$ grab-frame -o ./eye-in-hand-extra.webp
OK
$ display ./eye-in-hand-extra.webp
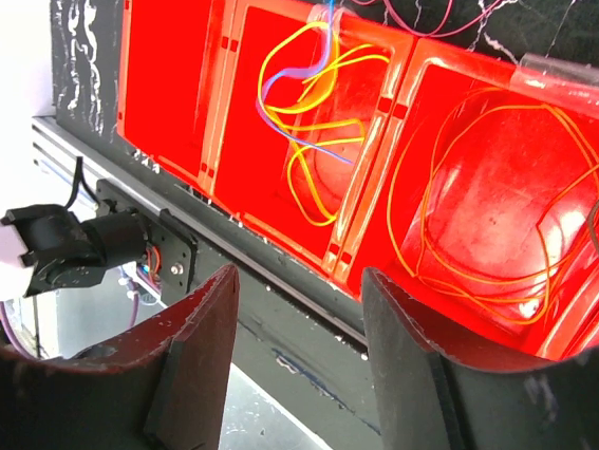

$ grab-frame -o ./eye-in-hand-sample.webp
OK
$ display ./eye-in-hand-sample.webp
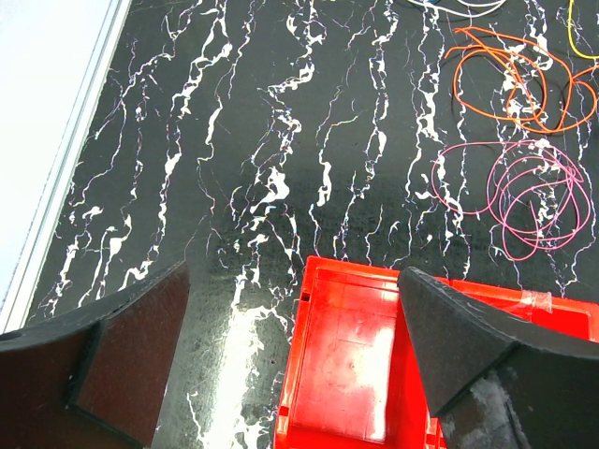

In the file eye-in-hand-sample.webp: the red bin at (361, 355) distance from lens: 35.9 cm
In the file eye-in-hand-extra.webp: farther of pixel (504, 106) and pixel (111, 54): pixel (111, 54)
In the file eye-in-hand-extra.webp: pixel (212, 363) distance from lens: 10.5 cm
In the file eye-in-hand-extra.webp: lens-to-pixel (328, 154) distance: 32.4 cm
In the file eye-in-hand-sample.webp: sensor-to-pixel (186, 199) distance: 40.7 cm
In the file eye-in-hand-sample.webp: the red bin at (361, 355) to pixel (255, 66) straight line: 35.6 cm
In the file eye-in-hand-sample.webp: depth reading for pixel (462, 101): 42.7 cm
